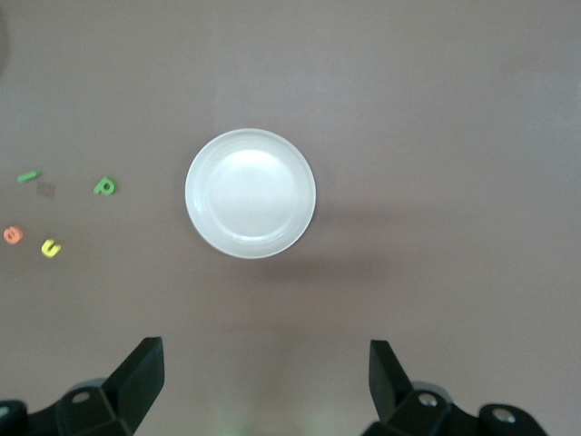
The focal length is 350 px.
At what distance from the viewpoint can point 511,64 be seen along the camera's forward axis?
512 mm

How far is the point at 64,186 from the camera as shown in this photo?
1.847 ft

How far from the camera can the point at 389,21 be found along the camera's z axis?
0.504 metres

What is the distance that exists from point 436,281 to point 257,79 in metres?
0.430

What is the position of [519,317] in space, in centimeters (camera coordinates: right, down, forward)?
(38.4, 16.6, 58.9)

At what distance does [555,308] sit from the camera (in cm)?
58.5

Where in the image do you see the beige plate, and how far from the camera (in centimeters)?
[250,193], 55.5 centimeters

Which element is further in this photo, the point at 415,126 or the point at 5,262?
the point at 5,262

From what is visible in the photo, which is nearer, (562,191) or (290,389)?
(562,191)

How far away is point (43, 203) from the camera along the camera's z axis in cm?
56.9

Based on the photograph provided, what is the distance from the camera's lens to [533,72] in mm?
514

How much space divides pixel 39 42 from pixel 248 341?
1.869ft

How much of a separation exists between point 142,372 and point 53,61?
1.907ft

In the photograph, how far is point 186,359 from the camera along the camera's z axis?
61.9 cm

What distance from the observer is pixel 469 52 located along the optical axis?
1.673 ft

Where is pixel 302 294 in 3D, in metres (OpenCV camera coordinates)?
(0.017, 0.126, 0.591)

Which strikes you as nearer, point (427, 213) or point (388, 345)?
point (388, 345)

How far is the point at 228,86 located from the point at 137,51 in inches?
5.68
